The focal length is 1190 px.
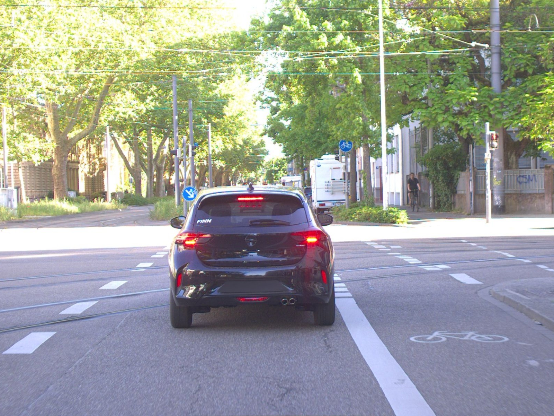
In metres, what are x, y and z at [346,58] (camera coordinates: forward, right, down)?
(45.69, 2.66, -5.71)

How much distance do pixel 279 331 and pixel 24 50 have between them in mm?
48498

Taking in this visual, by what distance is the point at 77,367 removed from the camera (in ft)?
32.7

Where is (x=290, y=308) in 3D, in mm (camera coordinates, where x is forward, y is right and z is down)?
(11445, 128, 965)

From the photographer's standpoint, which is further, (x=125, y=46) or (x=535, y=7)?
(x=125, y=46)

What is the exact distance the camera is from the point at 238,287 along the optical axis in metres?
11.2

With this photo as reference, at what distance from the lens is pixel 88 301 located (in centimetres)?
1546

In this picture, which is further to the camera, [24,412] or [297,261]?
[297,261]

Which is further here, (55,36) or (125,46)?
(125,46)

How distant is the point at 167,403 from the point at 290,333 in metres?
3.80

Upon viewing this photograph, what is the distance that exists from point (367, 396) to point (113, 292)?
8791 millimetres

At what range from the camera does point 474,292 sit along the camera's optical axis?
1580 centimetres

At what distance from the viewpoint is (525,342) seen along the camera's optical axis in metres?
11.0

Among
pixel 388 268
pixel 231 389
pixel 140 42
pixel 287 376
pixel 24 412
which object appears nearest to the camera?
pixel 24 412

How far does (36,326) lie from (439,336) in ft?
14.1

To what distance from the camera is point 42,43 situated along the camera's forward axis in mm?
56343

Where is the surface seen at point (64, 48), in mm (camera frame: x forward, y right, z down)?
(57595, -10312, -7704)

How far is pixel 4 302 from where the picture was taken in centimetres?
1537

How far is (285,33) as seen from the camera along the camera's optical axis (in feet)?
157

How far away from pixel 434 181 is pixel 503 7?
18.2 m

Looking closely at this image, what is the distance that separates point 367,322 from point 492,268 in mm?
7230

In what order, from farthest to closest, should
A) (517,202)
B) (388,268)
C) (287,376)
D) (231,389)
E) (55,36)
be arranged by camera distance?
1. (55,36)
2. (517,202)
3. (388,268)
4. (287,376)
5. (231,389)

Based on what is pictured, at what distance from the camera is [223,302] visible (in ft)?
36.8
